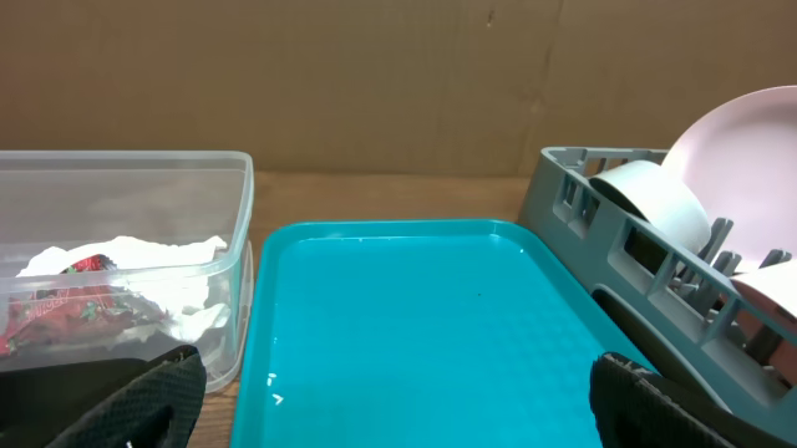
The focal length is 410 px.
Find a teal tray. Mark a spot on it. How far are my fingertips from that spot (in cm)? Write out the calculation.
Where the fingertips would meet: at (397, 368), depth ≈ 9.5 cm
Teal tray: at (430, 331), depth ≈ 33.6 cm
Forward = object depth − fingertip depth = 33.6 − 9.5 = 24.1 cm
Right of the fingertips ≈ 2.5 cm
Down from the fingertips ≈ 5.5 cm
Distance = √(forward² + right² + down²) = √(24.1² + 2.5² + 5.5²) = 24.8 cm
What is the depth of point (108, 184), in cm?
35.1
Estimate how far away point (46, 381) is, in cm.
22.3
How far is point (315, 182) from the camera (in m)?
0.561
